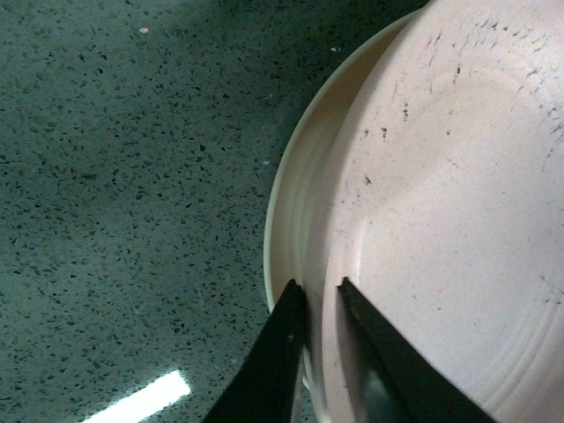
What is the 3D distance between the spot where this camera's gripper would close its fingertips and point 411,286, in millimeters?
48

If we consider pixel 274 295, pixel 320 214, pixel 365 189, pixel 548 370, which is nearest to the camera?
pixel 320 214

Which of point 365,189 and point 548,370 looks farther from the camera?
point 548,370

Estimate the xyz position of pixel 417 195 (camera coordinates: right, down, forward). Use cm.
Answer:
(4.9, -0.8, 12.7)

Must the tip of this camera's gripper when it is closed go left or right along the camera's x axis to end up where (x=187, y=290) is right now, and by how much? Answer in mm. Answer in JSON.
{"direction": "left", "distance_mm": 53}

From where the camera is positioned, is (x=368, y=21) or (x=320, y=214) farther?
(x=368, y=21)

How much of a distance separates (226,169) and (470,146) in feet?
0.340

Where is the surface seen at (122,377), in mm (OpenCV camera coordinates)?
(-74, 75, 163)

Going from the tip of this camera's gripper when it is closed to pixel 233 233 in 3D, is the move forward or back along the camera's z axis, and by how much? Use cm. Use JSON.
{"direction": "forward", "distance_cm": 6.6}

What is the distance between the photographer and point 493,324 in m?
0.155

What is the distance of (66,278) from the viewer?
154 millimetres

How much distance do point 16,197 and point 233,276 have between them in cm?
9.8

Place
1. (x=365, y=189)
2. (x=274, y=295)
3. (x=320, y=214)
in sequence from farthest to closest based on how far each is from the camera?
(x=274, y=295) → (x=365, y=189) → (x=320, y=214)

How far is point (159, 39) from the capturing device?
6.05 inches

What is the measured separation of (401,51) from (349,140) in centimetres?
2.7

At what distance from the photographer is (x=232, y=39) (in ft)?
0.524

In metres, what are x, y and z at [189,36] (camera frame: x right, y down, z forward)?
(-0.041, -0.081, 0.156)

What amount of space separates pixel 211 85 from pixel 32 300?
0.405 feet

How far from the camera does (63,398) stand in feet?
0.518

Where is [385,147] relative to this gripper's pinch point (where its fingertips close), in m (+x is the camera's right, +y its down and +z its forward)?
(0.025, -0.044, 0.012)

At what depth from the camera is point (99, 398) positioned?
0.162m

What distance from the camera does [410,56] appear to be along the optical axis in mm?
93

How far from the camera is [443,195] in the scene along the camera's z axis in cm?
13.3

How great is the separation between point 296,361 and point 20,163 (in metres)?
0.143

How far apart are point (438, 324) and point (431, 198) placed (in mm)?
51

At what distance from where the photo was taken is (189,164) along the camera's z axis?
16.0cm

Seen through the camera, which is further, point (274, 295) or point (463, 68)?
point (274, 295)
